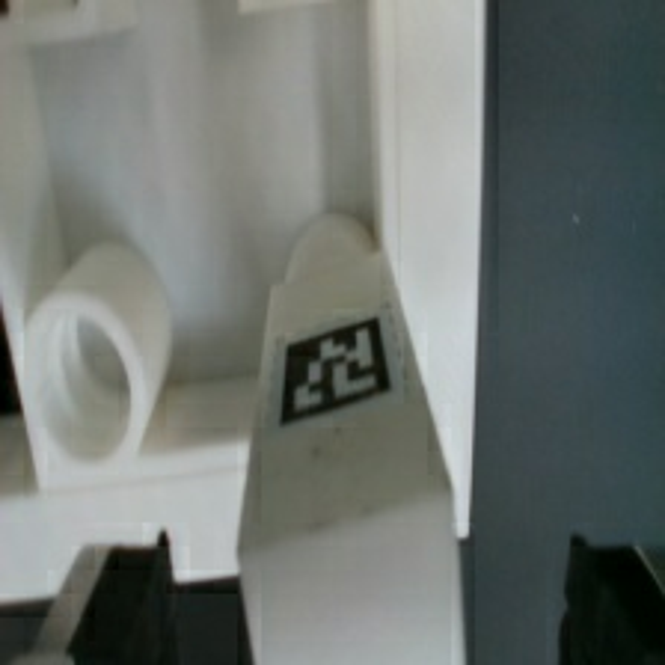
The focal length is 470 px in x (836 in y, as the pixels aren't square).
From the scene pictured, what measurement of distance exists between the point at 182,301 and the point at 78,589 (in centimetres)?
8.2

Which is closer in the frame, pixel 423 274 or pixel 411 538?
pixel 411 538

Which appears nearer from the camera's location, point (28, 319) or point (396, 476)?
point (396, 476)

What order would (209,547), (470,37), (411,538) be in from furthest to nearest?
(209,547) → (470,37) → (411,538)

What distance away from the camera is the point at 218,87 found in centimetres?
13.5

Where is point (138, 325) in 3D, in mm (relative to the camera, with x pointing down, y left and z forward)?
(0, 55, 129)

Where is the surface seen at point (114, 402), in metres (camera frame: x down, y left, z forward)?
(0.013, 0.068, 0.144)

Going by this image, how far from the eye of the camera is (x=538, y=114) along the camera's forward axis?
144 mm

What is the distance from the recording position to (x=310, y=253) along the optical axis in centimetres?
13.7

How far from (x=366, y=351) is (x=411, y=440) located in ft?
0.069

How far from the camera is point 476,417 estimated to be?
0.166 metres

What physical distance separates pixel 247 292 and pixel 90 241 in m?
0.047

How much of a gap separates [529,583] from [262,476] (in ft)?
0.469

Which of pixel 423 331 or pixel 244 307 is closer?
pixel 423 331

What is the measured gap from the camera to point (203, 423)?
140 mm

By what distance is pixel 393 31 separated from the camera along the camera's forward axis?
109 mm

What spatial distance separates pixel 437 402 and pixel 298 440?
59 mm

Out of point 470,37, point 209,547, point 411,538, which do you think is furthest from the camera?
point 209,547

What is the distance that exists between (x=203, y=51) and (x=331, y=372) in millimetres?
73

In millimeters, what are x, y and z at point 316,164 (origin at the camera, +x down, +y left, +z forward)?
(-28, 6, 141)

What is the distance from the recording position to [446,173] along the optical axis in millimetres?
116

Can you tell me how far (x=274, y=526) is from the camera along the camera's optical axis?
0.070 metres

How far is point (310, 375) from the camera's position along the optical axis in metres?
0.094
